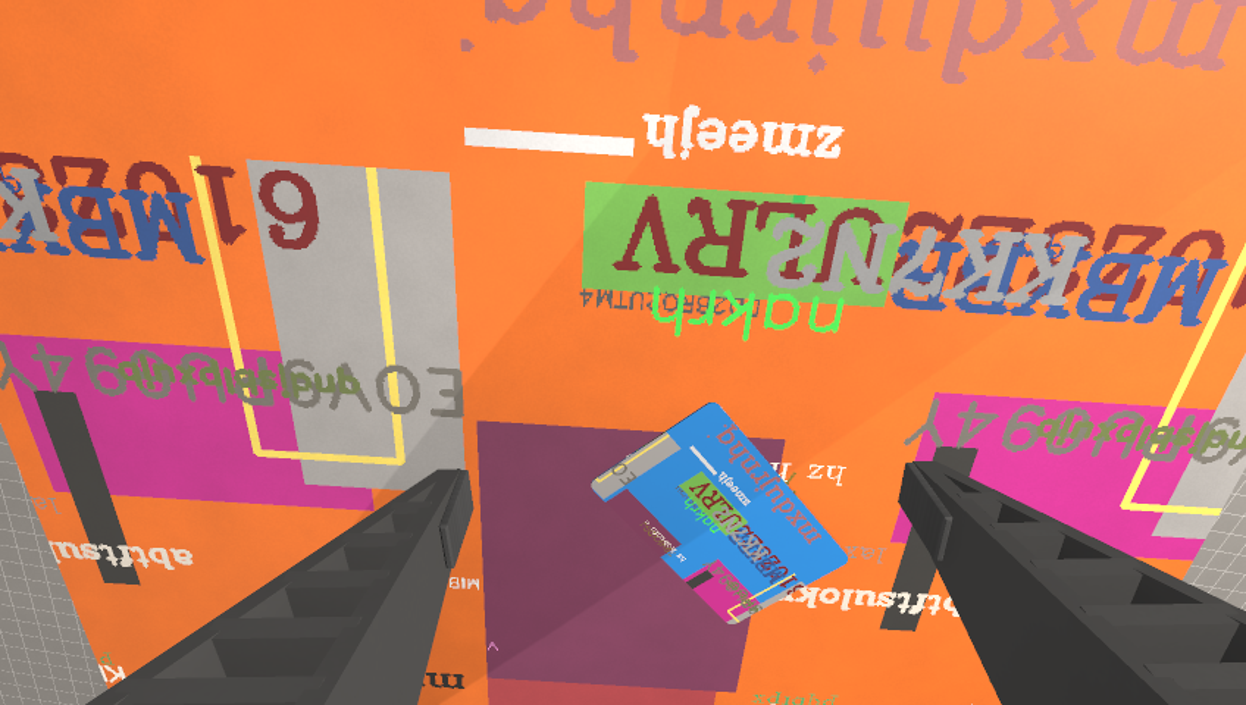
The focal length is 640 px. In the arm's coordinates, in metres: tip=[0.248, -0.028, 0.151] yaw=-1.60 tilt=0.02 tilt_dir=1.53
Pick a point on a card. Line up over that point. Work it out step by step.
Card: pixel (720, 514)
Going straight down, the gripper lands at: (665, 305)
Offset right in the picture ≈ 0.021 m
Offset up in the picture ≈ -0.079 m
Picture right, in the arm's axes = (cos(yaw), sin(yaw)) = (cos(-1.60), sin(-1.60)) = (-0.029, -1.000)
Picture up, in the arm's axes = (-sin(yaw), cos(yaw)) = (1.000, -0.029)
Move = offset right × picture right + offset up × picture up = 0.021 × (-0.029, -1.000) + (-0.079) × (1.000, -0.029) = (-0.080, -0.019) m
Target = tip + move = (0.248, -0.028) + (-0.080, -0.019) = (0.168, -0.047) m
Length of the move = √((-0.080)² + (-0.019)²) = 0.082 m
Already lined up (within 0.02 m)? 0.082 ≥ 0.02, so no
